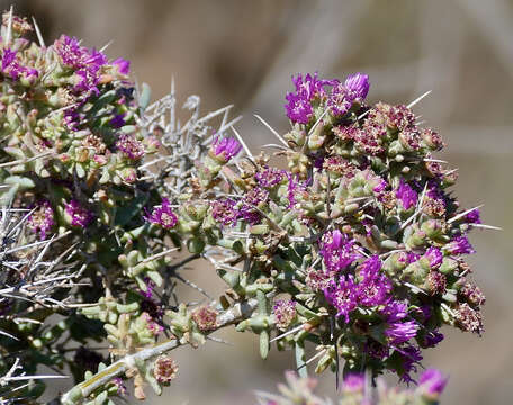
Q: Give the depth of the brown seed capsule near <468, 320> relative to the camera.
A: Approx. 30.4 cm.
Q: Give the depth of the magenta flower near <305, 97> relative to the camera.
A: Approx. 32.1 cm.
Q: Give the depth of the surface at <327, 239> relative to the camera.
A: Approx. 29.5 cm.
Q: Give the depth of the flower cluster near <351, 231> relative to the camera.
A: Approx. 30.4 cm.
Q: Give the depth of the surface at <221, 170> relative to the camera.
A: Approx. 32.7 cm.
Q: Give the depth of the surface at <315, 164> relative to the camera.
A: Approx. 32.4 cm.
